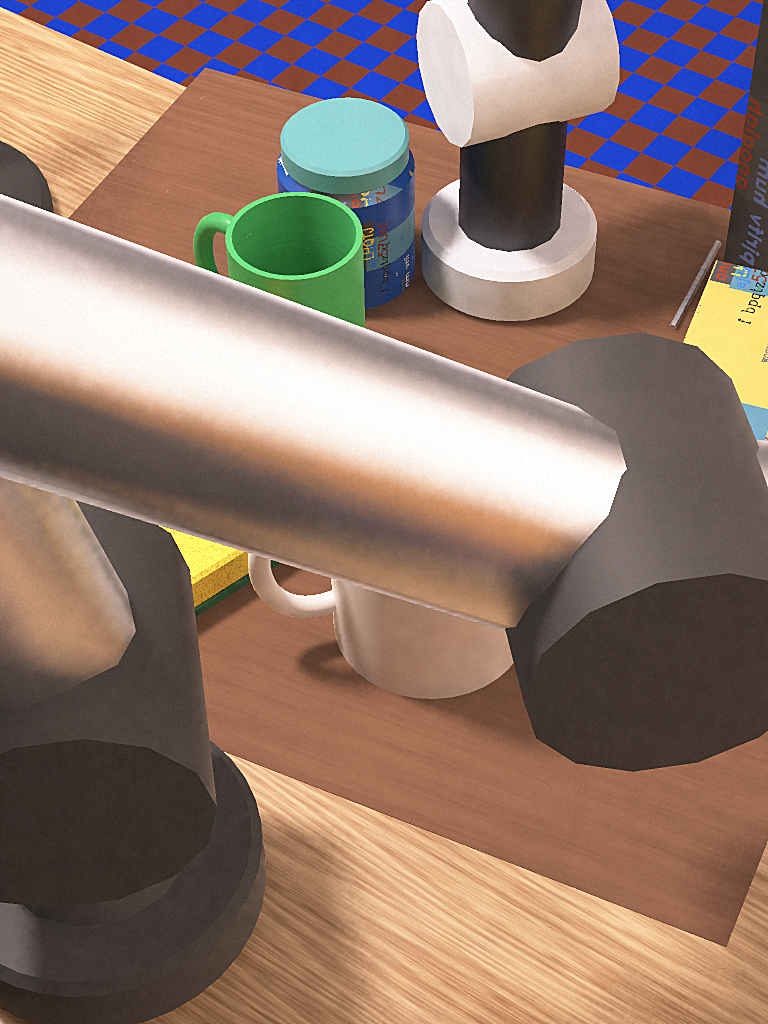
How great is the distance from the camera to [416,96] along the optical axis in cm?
241.1

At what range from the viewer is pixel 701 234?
1.066 m

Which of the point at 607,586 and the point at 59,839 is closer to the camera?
the point at 607,586

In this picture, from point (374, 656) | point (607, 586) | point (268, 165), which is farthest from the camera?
point (268, 165)

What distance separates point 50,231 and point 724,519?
0.735 feet

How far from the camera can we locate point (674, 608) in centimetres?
58.8

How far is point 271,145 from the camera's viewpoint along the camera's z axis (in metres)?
1.126

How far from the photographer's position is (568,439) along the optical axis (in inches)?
23.77

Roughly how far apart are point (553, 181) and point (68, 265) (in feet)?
1.611

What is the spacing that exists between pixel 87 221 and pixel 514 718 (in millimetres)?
415

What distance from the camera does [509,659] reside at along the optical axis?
85.7 cm

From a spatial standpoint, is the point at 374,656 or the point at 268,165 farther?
the point at 268,165

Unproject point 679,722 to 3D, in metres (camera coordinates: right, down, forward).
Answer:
(0.098, 0.070, 0.634)

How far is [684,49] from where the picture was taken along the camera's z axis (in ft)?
8.113

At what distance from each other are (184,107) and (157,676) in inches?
22.82

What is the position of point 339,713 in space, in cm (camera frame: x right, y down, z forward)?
(-2.0, 8.9, 84.6)

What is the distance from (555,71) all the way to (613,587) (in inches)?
16.11

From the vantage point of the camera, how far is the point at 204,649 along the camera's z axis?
87.1 centimetres

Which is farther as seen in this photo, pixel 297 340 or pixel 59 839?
pixel 59 839

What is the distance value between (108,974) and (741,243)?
50.0 centimetres

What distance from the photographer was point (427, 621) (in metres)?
0.811

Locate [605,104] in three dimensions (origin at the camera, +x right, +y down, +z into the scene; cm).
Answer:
(11.0, -20.2, 94.9)

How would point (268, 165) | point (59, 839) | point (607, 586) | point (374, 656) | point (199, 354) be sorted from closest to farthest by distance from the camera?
point (199, 354), point (607, 586), point (59, 839), point (374, 656), point (268, 165)
